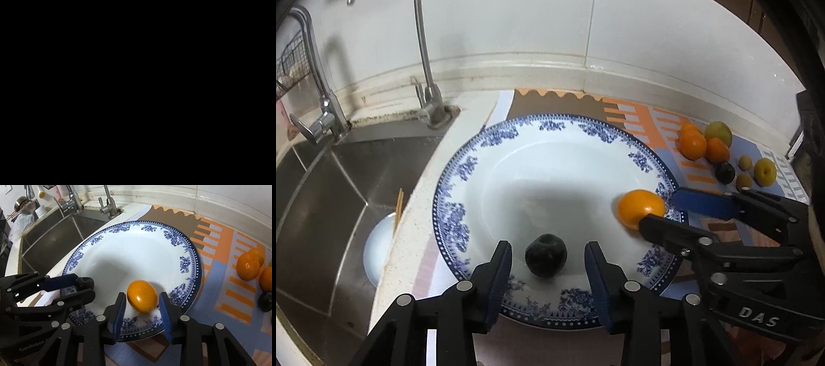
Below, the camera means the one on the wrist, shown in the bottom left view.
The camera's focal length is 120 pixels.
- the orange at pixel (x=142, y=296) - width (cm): 3
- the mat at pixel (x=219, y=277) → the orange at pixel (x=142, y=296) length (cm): 11
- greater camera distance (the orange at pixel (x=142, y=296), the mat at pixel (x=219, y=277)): mat
